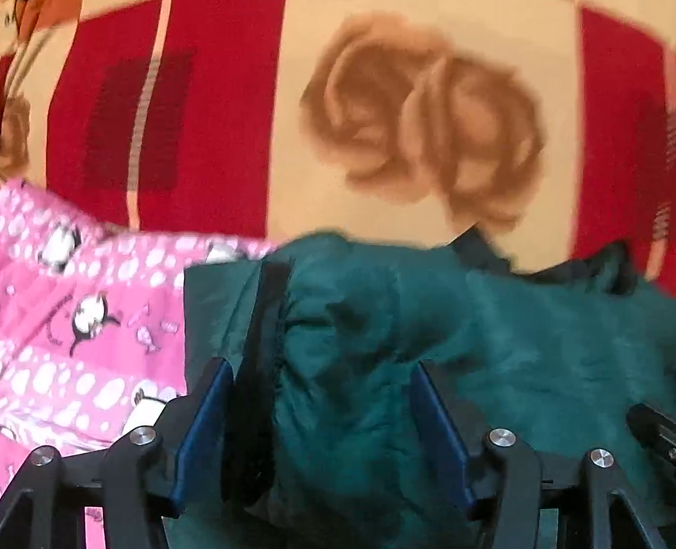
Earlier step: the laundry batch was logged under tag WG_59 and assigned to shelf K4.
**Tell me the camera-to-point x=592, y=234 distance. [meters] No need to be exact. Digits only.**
0.27

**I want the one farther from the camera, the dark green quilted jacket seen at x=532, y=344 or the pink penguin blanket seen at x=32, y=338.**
pink penguin blanket

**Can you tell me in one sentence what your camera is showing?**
Black gripper parts are in front of a crumpled dark green fabric item with black trim, with a pink printed cloth on the left and a red and tan flowered fabric behind.

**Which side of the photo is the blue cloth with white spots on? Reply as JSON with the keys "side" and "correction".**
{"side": "left", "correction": "The cloth with white spots is pink, not blue."}

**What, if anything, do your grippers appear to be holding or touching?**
Apparently the dark green fabric

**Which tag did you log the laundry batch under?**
WG_59

